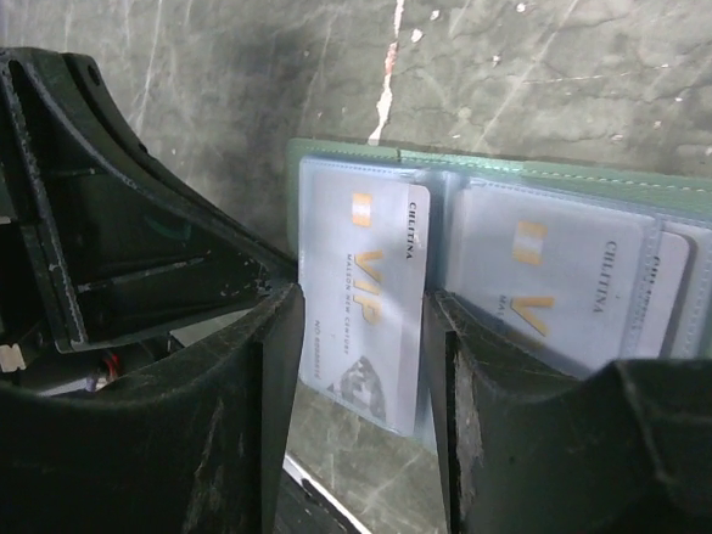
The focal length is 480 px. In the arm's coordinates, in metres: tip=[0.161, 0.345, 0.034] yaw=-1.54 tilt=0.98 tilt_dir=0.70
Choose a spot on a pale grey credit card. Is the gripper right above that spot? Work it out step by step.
Pale grey credit card: pixel (363, 217)
Spot straight below the gripper: (394, 286)
Error right in the picture ≈ -0.013 m
Error up in the picture ≈ 0.021 m
Picture right, in the arm's axes = (cos(yaw), sin(yaw)) = (cos(-1.54), sin(-1.54)) = (0.031, -1.000)
Picture up, in the arm's axes = (-sin(yaw), cos(yaw)) = (1.000, 0.031)
Move = error right · picture right + error up · picture up = -0.013 · (0.031, -1.000) + 0.021 · (1.000, 0.031) = (0.021, 0.014) m
Goal = tip + move = (0.161, 0.345) + (0.021, 0.014) = (0.182, 0.359) m
Distance to move = √(0.021² + 0.014²) = 0.025 m
Lined up (within 0.02 m)? 0.025 ≥ 0.02, so no
